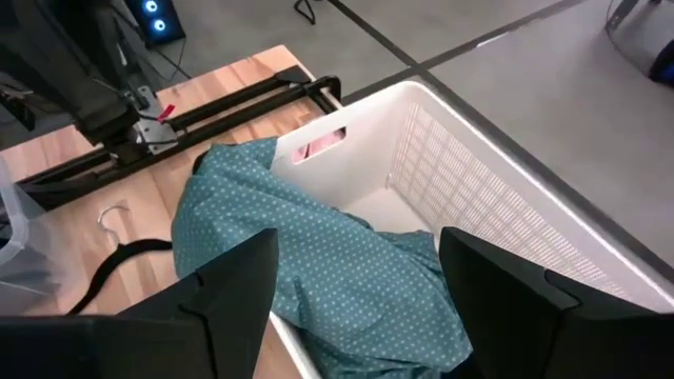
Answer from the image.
Question: wrist cam says up or down from the tool axis for the teal garment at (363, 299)?
Answer: down

Question: How far must you still advance to be level with the teal garment, in centimetres? Roughly is fine.
Answer: 16

